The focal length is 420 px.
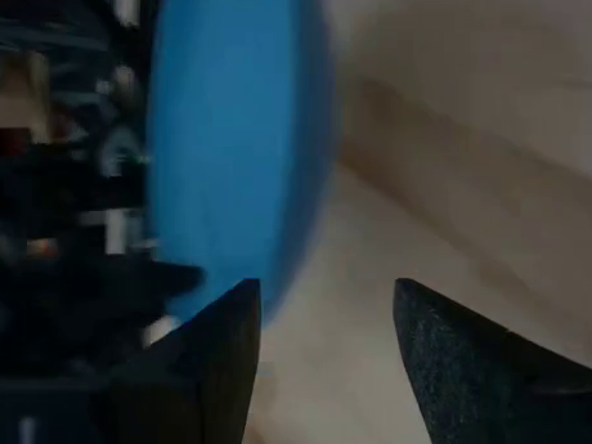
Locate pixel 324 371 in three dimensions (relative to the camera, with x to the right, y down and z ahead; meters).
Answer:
(0.018, 0.094, 0.262)

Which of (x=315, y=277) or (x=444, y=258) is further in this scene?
(x=315, y=277)

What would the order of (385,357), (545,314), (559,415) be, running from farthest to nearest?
(385,357) > (545,314) > (559,415)

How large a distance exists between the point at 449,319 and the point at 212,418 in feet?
0.150

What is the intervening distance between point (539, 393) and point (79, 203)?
0.463 m

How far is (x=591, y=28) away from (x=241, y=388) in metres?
0.154

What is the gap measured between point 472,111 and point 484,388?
13.4 cm

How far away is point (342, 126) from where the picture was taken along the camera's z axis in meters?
0.229

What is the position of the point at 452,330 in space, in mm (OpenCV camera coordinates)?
(28, 20, 75)

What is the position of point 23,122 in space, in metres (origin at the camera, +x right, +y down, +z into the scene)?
(-1.423, -0.517, 2.170)

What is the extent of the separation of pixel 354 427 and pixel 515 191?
16.7cm

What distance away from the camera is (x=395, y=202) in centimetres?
20.5

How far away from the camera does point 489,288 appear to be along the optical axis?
172 millimetres

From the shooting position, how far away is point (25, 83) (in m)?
2.131

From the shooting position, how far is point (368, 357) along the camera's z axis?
0.230 metres

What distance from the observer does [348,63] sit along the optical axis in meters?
0.221

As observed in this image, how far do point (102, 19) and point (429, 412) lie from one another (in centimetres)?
41.5

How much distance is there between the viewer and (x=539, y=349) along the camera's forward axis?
0.067 meters

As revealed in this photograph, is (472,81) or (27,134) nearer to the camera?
(472,81)

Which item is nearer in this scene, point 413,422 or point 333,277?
point 413,422

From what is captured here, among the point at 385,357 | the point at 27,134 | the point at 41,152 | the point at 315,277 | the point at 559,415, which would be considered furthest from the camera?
the point at 27,134

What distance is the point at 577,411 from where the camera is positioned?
0.154ft

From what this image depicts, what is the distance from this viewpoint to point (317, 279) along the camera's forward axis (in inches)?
10.19
